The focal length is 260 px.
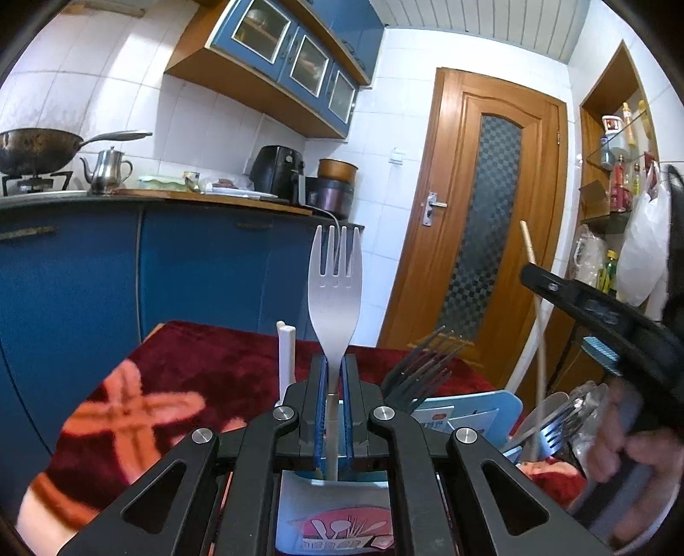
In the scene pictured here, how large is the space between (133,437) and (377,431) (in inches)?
8.90

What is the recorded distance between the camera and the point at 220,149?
103.4 cm

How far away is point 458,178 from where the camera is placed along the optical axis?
3.871 feet

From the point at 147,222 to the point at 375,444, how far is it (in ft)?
1.961

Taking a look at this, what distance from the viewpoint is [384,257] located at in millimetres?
1501

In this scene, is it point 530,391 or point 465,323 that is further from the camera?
point 465,323

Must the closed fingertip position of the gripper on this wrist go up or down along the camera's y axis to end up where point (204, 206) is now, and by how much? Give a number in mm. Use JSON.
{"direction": "up", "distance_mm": 248}

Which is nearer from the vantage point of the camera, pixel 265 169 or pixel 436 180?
pixel 265 169

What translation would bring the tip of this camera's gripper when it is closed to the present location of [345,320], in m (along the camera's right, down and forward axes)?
(0.004, -0.021, -0.002)

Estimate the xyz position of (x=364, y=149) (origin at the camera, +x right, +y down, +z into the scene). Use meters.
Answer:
(0.172, -0.872, 1.431)

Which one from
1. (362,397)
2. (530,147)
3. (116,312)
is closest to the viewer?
(362,397)

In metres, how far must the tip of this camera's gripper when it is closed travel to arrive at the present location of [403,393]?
0.048

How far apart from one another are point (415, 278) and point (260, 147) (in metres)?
1.110

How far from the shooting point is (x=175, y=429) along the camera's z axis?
0.619 feet

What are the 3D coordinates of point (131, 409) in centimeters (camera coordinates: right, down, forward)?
(-20.4, 11.5, 18.4)

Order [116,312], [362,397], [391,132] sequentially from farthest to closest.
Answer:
[391,132], [116,312], [362,397]

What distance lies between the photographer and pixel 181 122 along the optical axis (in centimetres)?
79.3

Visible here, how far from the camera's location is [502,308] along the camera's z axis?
1235 mm

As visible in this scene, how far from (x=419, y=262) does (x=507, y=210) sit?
0.579m

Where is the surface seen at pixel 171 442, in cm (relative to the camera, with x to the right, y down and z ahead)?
(-14.7, 13.3, 17.2)

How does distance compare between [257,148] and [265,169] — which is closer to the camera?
[265,169]

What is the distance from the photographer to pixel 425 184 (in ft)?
4.150

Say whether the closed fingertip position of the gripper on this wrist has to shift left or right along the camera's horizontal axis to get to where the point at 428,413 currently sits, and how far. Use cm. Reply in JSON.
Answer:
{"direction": "right", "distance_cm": 6.4}

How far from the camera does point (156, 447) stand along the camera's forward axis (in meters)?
0.160

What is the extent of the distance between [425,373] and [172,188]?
0.995m

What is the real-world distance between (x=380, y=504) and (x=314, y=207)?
1.296m

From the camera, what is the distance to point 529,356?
3.844 feet
